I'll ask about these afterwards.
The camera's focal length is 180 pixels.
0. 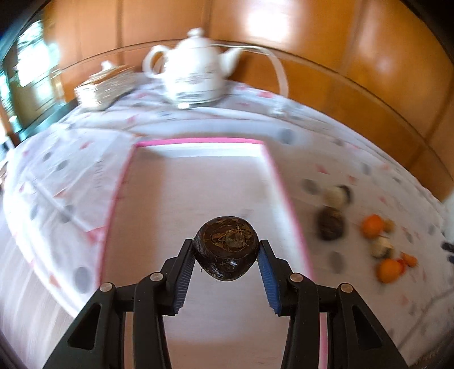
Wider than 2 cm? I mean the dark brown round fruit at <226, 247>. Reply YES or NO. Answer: YES.
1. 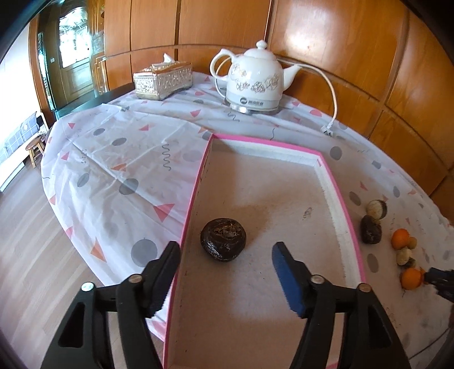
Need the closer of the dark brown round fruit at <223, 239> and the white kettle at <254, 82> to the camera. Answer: dark brown round fruit
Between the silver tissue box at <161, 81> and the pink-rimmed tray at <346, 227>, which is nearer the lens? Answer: pink-rimmed tray
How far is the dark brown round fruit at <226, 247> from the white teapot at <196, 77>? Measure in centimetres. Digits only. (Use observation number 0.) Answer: 34.9
